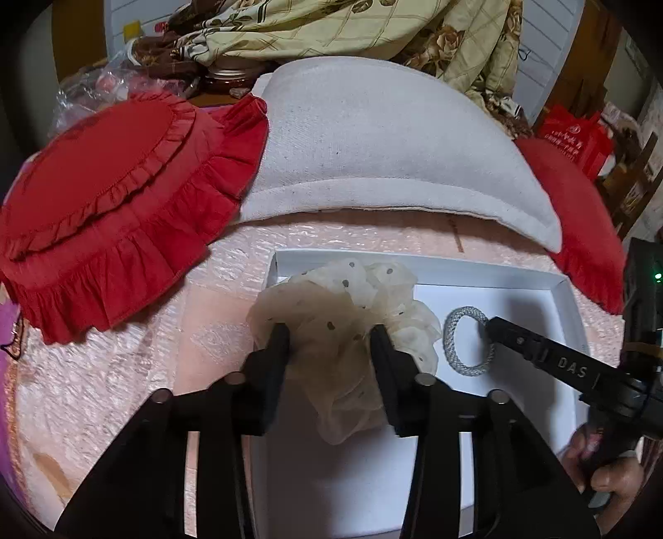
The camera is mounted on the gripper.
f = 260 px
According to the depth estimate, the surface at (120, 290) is 12cm from the camera.
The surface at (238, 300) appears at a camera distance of 17cm.
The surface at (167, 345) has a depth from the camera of 14cm.
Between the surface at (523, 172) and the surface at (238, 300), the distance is 31cm.
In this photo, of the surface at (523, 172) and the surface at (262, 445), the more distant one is the surface at (523, 172).
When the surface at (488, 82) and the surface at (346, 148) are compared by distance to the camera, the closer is the surface at (346, 148).
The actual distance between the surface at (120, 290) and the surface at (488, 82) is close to 99cm.
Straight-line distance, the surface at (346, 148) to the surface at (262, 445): 21cm.
